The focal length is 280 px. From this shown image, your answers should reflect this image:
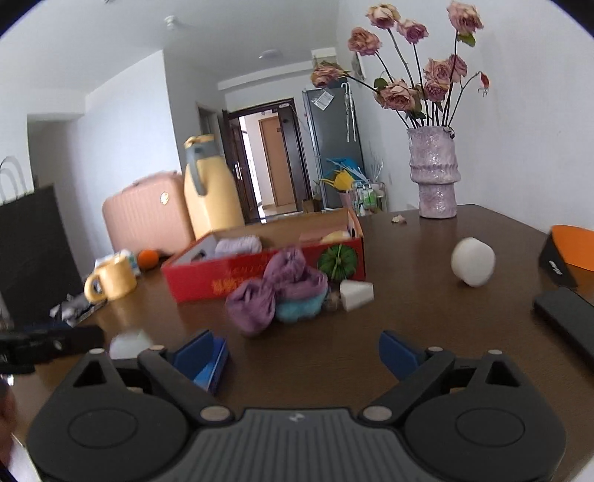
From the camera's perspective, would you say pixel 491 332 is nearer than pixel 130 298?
Yes

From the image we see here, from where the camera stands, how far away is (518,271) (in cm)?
32.3

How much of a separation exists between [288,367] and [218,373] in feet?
0.23

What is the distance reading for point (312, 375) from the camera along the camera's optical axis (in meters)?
0.24

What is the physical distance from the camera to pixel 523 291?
0.907ft

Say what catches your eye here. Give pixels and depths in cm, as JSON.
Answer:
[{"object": "red box", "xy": [222, 276], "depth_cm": 41.8}]

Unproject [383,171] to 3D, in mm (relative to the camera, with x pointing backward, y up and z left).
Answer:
(-2095, 778, -703)

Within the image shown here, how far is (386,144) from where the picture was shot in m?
1.81

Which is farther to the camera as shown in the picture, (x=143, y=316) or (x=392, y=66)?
(x=392, y=66)

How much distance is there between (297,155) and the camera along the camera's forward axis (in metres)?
4.60

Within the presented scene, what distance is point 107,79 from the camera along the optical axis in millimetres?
2255

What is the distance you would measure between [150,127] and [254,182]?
2562 millimetres

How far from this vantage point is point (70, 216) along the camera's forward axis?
2.94m

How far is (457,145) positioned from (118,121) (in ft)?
11.32

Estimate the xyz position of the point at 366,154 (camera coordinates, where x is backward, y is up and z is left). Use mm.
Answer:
(-2711, 1184, -732)

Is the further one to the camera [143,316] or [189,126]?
[189,126]

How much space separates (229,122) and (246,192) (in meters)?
1.28

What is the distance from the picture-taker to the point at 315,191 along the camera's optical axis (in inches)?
186.43
